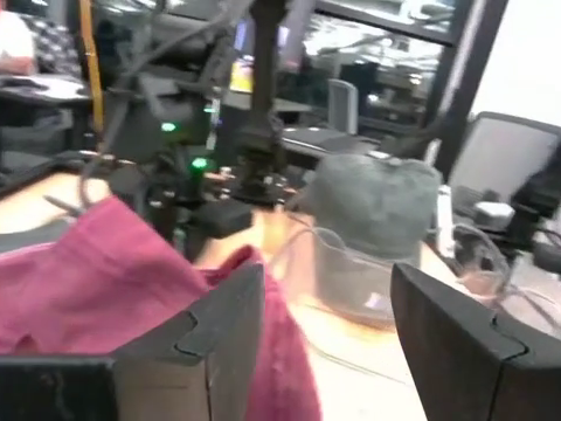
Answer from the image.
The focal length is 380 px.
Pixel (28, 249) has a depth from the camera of 241mm.
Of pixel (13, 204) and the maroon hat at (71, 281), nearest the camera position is the maroon hat at (71, 281).
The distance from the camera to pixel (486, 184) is 1951mm.
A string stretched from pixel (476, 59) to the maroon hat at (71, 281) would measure 745mm.
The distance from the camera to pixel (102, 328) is 228mm.
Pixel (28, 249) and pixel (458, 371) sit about 257mm from each other.
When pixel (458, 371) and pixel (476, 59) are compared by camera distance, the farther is pixel (476, 59).
